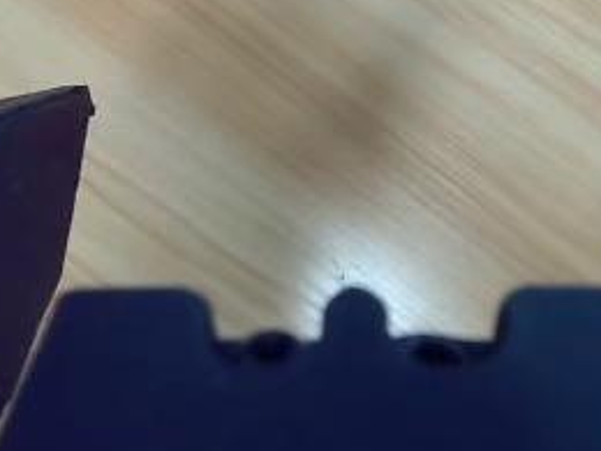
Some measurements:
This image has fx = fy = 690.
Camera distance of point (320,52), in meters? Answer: 0.290
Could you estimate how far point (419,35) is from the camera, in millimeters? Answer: 291
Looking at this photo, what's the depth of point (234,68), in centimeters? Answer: 29.0
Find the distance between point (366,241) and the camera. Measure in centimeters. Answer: 29.4
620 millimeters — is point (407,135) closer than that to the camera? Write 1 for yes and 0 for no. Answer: 1
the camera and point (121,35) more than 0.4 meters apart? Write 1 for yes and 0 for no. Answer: 0
